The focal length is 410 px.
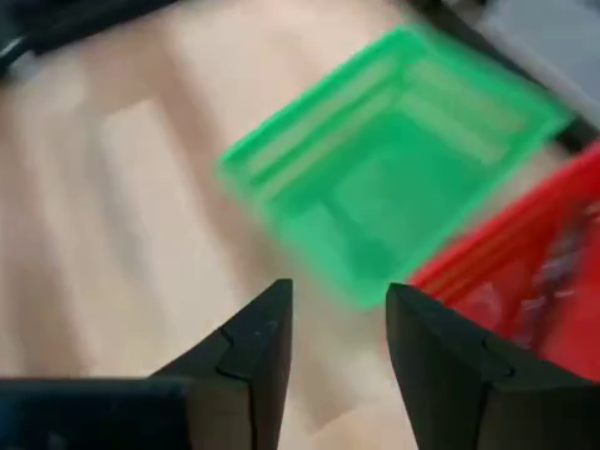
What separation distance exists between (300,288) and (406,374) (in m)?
0.154

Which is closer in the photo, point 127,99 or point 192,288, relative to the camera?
point 192,288

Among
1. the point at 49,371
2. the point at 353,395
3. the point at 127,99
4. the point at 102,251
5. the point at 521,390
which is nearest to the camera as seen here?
the point at 521,390

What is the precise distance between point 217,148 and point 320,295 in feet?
0.437

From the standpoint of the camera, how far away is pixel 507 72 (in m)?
0.296

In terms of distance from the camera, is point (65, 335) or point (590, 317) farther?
point (65, 335)

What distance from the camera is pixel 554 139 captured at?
271 millimetres

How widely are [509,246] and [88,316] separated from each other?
0.797ft

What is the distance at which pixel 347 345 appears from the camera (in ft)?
0.731

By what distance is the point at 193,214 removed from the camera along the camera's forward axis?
27.2 centimetres

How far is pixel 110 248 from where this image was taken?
0.869 ft

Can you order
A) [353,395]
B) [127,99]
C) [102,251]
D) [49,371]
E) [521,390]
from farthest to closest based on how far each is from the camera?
[127,99] → [102,251] → [49,371] → [353,395] → [521,390]

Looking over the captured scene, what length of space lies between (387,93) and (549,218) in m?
0.129

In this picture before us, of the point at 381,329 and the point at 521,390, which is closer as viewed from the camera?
the point at 521,390

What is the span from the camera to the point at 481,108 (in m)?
0.243

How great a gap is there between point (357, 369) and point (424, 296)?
0.136m

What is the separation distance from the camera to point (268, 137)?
0.231 m

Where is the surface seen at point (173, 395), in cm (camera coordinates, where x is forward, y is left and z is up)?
(3.5, 1.1, -1.5)

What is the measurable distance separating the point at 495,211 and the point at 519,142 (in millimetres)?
44

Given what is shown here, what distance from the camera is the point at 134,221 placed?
0.273 meters

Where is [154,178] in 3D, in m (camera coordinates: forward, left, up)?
(0.289, 0.103, 0.033)

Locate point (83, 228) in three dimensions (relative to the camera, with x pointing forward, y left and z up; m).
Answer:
(0.274, 0.146, -0.003)

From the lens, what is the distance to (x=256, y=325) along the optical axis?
0.254 ft
